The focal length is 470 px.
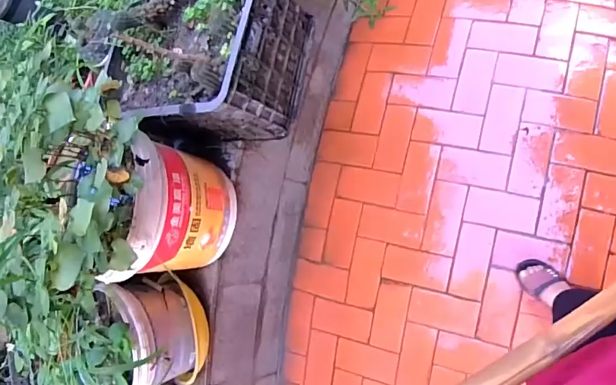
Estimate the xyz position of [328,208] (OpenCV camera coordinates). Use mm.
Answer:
(62, 46, 1395)

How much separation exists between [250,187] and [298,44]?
0.38m

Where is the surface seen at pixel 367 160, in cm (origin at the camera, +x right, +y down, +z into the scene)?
(16.8, -9.1, 134.4)

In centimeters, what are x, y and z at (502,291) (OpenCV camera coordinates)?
(51.3, 26.5, 115.0)

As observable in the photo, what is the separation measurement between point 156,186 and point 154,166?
0.04 meters

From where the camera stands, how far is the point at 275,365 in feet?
4.61

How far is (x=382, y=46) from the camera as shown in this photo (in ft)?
4.52

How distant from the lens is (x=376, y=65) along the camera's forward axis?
138.3cm

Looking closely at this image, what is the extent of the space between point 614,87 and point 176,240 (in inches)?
44.19

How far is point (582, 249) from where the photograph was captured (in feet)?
3.27

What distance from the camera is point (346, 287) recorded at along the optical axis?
1.33 m

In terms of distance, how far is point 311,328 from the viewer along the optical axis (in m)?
1.38

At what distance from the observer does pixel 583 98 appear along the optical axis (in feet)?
3.47

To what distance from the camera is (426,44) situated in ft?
4.29

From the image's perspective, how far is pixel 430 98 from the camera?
1276 mm
